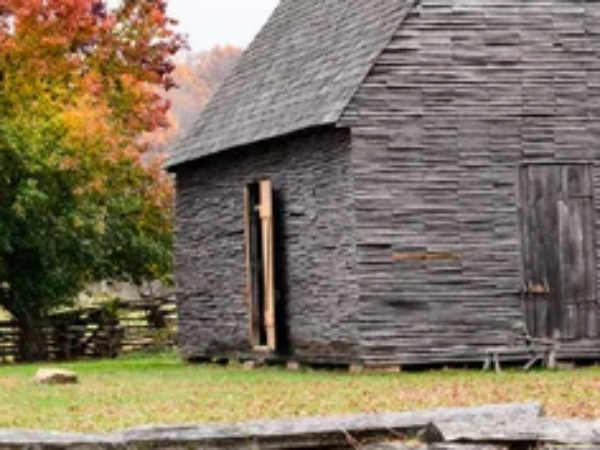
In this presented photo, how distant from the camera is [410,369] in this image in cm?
2092

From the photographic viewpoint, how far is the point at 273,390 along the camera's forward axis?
60.8ft

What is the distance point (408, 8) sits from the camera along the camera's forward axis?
20.9 meters

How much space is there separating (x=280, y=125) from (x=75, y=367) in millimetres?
7974

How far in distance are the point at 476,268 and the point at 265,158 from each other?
14.1 ft

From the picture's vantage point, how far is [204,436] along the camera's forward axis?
5594 millimetres

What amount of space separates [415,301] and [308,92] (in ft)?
12.2

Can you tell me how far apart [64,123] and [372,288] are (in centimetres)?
1204

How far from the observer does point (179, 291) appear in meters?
27.5

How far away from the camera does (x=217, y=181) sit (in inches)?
1007

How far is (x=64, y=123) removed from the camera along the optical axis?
3094cm

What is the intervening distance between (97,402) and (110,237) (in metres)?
13.9

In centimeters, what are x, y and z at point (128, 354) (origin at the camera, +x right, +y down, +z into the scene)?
(-360, 273, 3313)

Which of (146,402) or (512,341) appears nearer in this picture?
(146,402)

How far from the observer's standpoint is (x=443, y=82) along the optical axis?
827 inches

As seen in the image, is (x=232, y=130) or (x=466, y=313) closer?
(x=466, y=313)

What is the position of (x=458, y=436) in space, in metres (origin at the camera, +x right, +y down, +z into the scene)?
(0.53, 0.71, 5.22)

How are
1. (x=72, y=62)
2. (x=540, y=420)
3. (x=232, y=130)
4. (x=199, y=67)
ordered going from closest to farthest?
1. (x=540, y=420)
2. (x=232, y=130)
3. (x=72, y=62)
4. (x=199, y=67)

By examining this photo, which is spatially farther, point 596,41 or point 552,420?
point 596,41

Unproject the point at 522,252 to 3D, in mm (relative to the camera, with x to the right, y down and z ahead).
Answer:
(2994, 375, 20963)

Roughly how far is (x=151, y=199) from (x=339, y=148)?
1260 cm

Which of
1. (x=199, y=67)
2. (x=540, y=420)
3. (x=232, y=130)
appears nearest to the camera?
(x=540, y=420)

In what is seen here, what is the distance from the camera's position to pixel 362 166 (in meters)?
20.7
